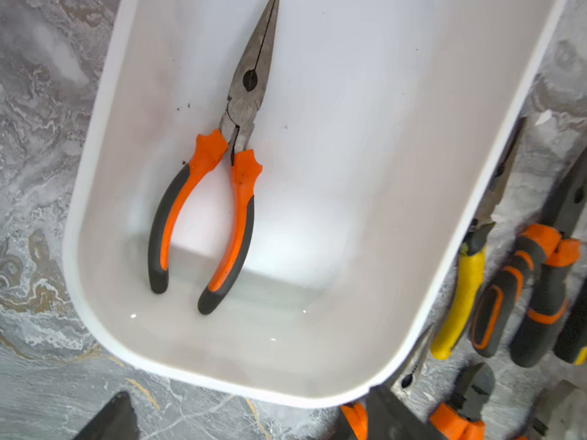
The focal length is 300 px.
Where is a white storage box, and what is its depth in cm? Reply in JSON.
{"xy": [411, 41], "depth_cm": 18.1}
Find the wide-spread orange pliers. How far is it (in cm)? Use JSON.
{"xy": [255, 65], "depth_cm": 16.1}
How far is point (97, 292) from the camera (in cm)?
13.4
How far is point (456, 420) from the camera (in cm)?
22.6
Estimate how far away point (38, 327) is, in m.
0.18
